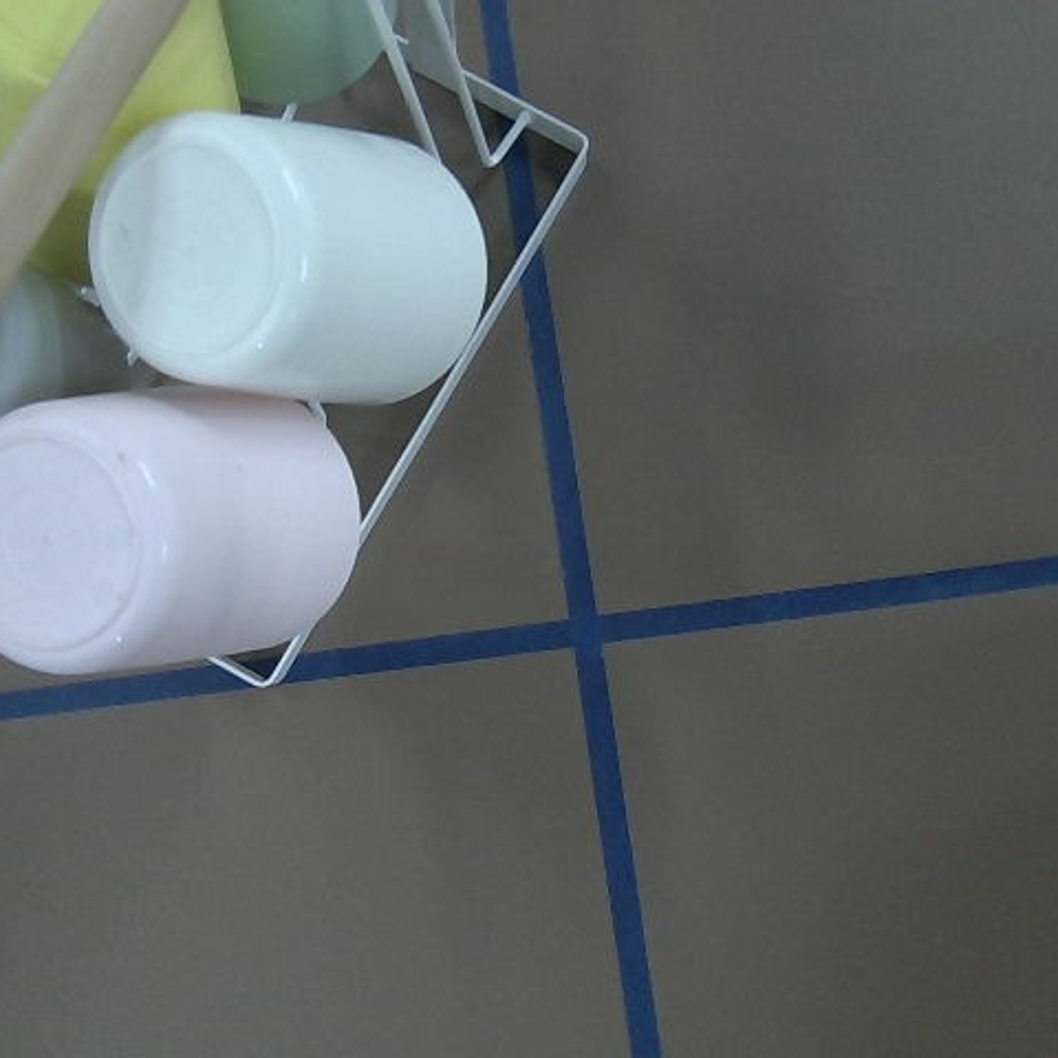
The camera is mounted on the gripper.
How long is the cup at (x=289, y=258) (inches)? Roughly is fine. Answer in JSON.

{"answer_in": 4}

Exceeds 5 in in width: the cup at (x=289, y=258)? Answer in JSON.

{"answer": false}

